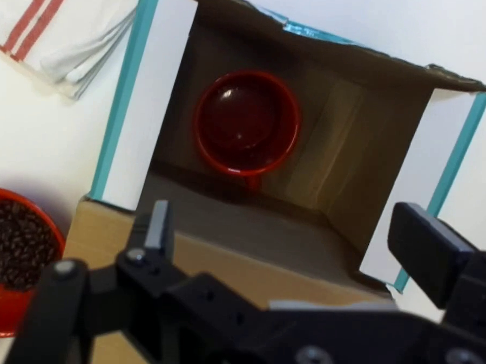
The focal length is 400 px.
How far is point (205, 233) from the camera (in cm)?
30.0
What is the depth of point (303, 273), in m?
0.293
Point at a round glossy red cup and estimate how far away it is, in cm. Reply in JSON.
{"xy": [247, 116], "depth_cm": 42.2}
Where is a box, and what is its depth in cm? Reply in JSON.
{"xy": [393, 111], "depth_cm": 34.0}
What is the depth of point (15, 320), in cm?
42.2
